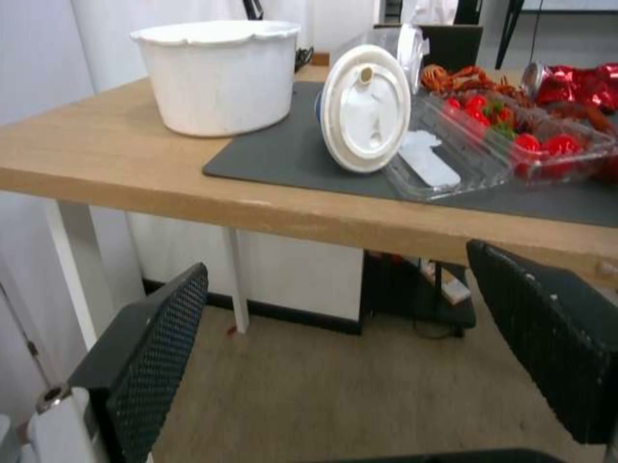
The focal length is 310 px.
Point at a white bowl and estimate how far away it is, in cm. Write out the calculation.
Location: (222, 74)
Endpoints: (150, 78), (293, 78)
Span in pixels = 293 - 150 = 143 px
Actual span ≈ 18.3 cm
Distance from the camera = focal length · actual span / span in pixels = 310 · 18.3 / 143 = 39.7 cm
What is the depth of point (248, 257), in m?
1.145
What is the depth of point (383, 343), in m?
1.137
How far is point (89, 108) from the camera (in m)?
0.524
